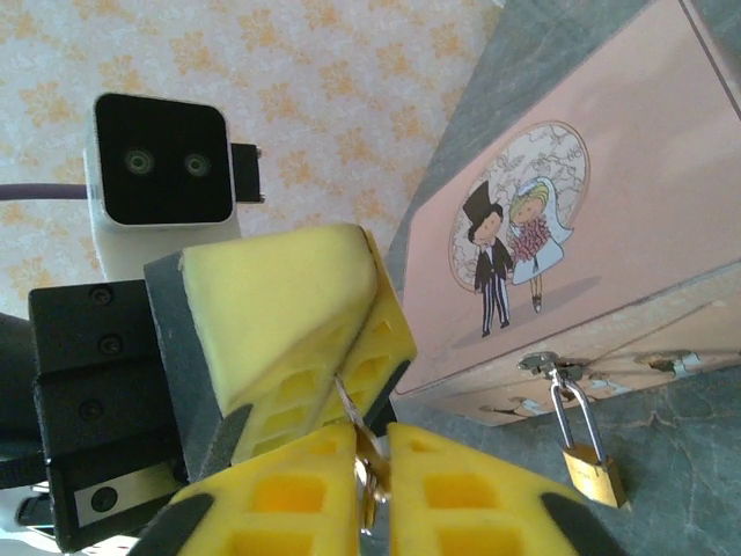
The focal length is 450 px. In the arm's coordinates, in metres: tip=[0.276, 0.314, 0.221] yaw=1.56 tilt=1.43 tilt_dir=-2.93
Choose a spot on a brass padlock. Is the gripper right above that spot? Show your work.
Brass padlock: pixel (593, 469)
Going straight down, the gripper lands at: (377, 444)
Error right in the image ~ -0.060 m, after correcting for the viewing angle (in raw pixels, the point is right of the landing spot)
Error up in the image ~ 0.064 m, after correcting for the viewing angle (in raw pixels, the point is below the landing spot)
Image right, in the arm's axes = (cos(yaw), sin(yaw)) = (cos(1.56), sin(1.56)) = (0.011, 1.000)
Image up, in the arm's axes = (-sin(yaw), cos(yaw)) = (-1.000, 0.011)
Move = error right * image right + error up * image up = -0.060 * (0.011, 1.000) + 0.064 * (-1.000, 0.011) = (-0.065, -0.059) m
Goal = tip + move = (0.276, 0.314) + (-0.065, -0.059) = (0.211, 0.255) m
Distance to move = sqrt((-0.065)**2 + (-0.059)**2) = 0.088 m
Lined up (within 0.02 m)? 0.088 >= 0.02, so no
